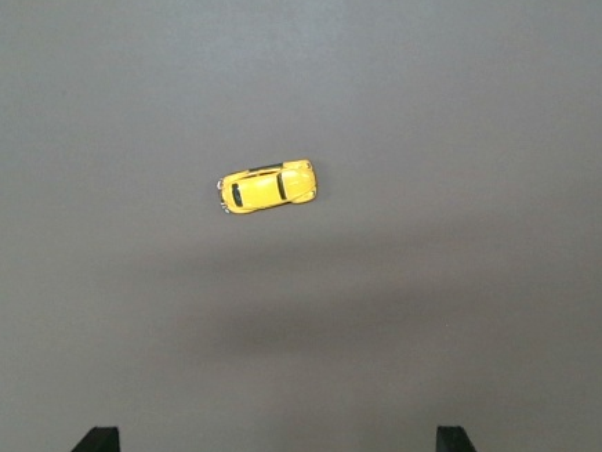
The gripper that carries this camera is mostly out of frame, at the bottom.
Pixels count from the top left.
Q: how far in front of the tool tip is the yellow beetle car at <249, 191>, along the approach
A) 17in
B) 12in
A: A
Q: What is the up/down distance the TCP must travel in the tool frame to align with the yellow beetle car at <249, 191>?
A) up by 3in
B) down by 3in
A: A
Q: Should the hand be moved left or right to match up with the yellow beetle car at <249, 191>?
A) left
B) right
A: A
